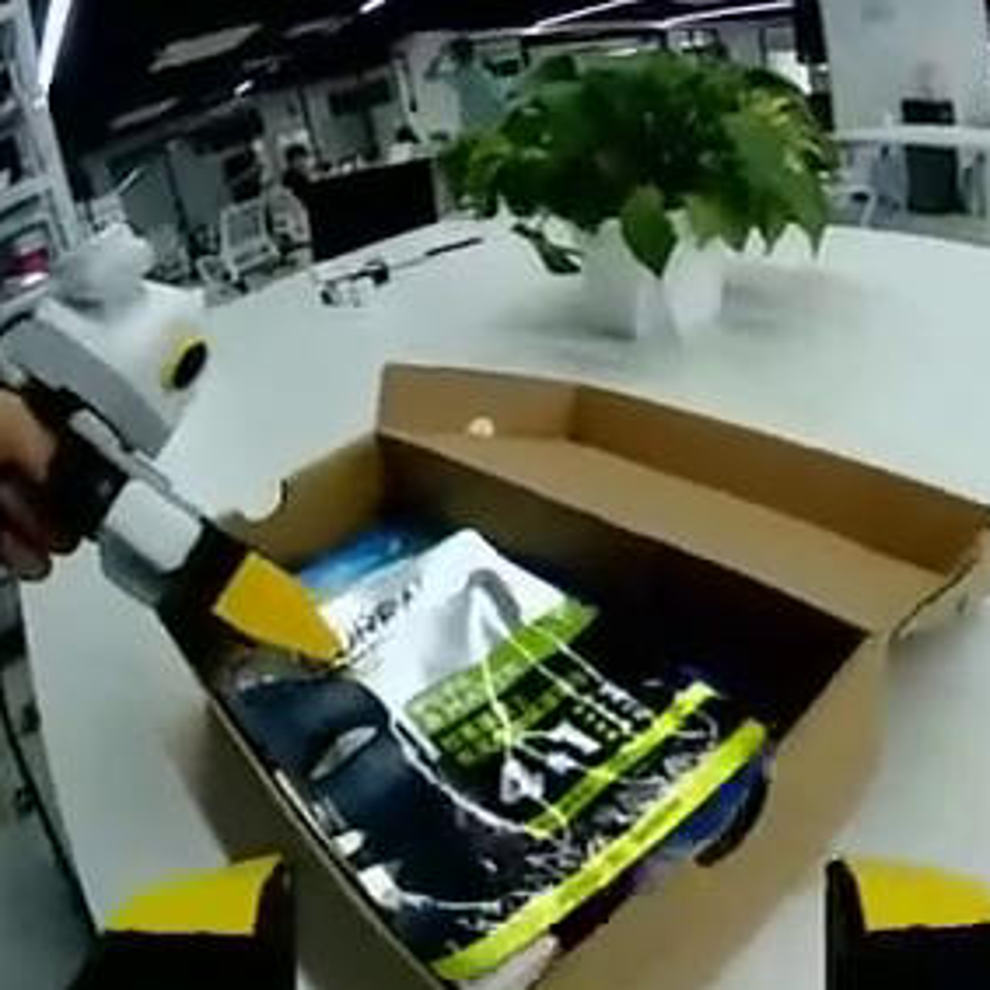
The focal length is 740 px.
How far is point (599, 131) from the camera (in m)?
0.541
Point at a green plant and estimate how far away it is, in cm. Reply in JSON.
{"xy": [634, 141], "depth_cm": 55.0}
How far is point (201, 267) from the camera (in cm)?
474.9
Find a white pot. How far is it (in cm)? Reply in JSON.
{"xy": [634, 306], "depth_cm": 68.4}
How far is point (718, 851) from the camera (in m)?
0.164
